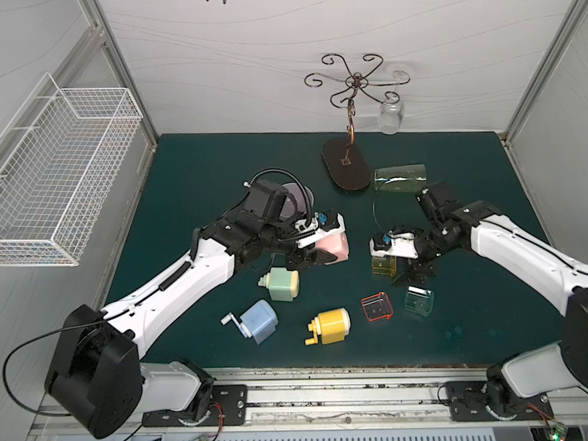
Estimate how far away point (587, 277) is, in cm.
47.2
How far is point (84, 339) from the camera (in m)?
0.42
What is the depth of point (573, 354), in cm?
46.8
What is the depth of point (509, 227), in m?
0.59
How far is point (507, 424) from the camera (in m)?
0.73
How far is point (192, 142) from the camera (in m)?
1.23
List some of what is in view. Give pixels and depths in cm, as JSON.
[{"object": "red clear tray", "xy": [378, 306], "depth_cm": 87.9}, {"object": "yellow pencil sharpener", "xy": [329, 326], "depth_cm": 77.4}, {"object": "green clear tray", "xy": [417, 299], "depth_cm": 91.7}, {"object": "clear hanging wine glass", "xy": [391, 112], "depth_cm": 100.6}, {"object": "blue pencil sharpener", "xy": [260, 321], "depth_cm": 78.4}, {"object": "copper wine glass stand", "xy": [346, 159], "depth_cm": 114.2}]
